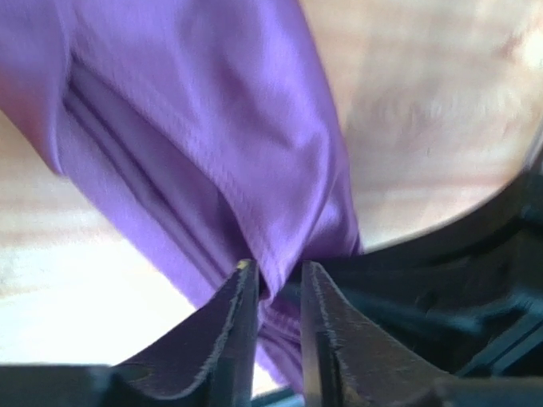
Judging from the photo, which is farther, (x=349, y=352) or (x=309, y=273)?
(x=309, y=273)

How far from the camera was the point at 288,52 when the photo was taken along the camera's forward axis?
174 millimetres

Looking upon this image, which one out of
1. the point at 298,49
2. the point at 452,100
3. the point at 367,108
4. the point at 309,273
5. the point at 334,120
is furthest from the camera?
the point at 452,100

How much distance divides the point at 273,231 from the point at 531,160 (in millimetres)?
224

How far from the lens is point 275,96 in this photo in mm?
179

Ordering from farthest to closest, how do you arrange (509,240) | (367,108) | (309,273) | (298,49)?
(367,108) > (298,49) > (509,240) > (309,273)

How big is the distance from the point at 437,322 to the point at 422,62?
121 mm

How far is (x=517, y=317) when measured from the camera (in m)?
0.147

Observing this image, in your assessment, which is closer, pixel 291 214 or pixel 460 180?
pixel 291 214

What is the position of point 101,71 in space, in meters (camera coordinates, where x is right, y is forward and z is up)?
(-0.051, 0.157, 0.040)

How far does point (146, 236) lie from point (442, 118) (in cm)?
16.2

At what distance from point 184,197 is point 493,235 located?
4.14 inches

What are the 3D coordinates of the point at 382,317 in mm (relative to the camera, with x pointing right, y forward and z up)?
(42, 196, -43)

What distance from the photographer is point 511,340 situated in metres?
0.154

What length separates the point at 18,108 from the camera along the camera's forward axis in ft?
0.478

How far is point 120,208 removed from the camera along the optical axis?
0.583ft

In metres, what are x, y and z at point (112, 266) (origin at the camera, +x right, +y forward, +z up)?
(-0.059, 0.194, -0.023)

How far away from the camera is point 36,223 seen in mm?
170

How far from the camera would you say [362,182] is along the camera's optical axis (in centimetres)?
25.1

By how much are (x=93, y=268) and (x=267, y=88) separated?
0.090 meters

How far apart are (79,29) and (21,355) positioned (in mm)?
119

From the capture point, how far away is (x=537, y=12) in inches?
10.39

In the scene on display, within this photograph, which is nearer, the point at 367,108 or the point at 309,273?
the point at 309,273
